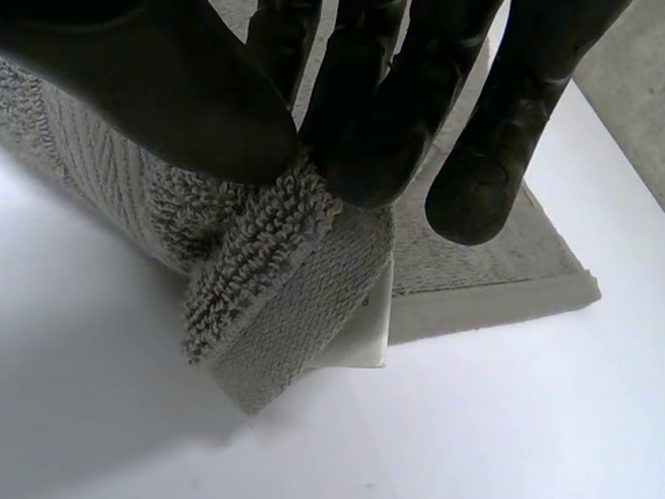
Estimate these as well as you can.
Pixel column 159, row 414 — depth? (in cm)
14.9 centimeters
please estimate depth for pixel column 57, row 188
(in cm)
16.3 centimeters
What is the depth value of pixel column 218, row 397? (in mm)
163 millimeters
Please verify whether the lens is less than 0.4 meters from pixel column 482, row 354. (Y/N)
Y
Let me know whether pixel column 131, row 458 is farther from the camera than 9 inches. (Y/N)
N
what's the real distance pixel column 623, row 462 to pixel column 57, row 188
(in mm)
302 millimeters
